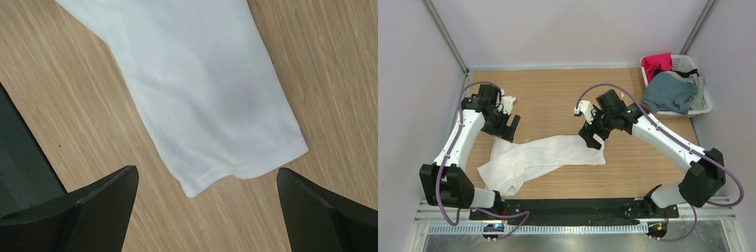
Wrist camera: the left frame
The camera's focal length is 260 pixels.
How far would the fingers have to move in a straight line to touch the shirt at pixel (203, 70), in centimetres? I estimate 13.9 centimetres.
